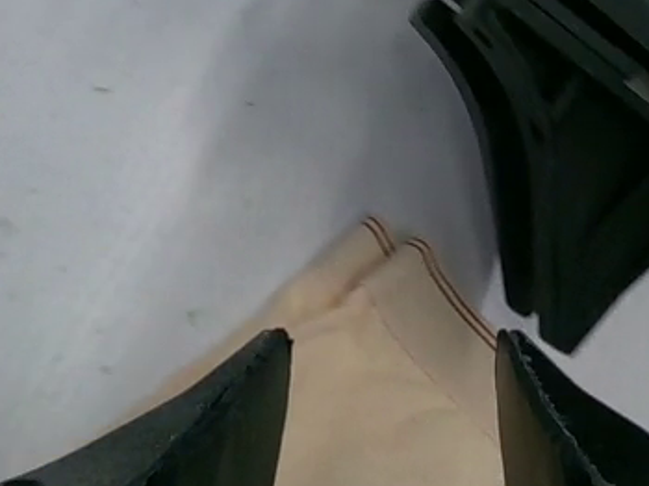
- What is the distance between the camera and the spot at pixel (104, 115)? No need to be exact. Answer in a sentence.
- The photo places the spot at pixel (104, 115) at a depth of 27 cm.
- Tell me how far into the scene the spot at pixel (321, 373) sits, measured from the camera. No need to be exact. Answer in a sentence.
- The depth of the spot at pixel (321, 373) is 27 cm.
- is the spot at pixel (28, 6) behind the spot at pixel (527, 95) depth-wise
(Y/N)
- Y.
